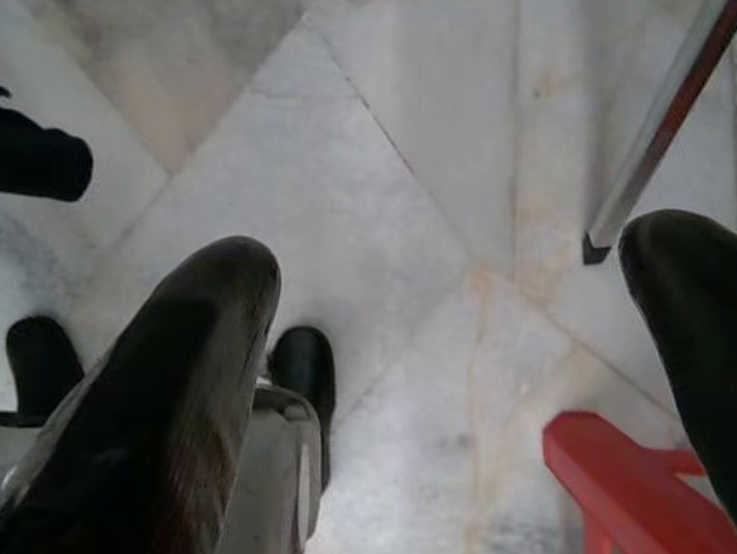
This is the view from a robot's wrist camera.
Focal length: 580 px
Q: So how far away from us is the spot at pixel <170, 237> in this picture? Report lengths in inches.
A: around 25.0 in
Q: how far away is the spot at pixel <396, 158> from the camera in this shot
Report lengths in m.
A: around 0.629 m
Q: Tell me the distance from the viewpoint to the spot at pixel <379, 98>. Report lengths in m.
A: around 0.626 m
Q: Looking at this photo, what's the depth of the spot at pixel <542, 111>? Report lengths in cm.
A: around 62.6 cm
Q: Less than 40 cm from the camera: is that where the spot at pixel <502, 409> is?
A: no
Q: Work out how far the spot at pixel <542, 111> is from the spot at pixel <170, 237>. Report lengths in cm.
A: around 43.5 cm
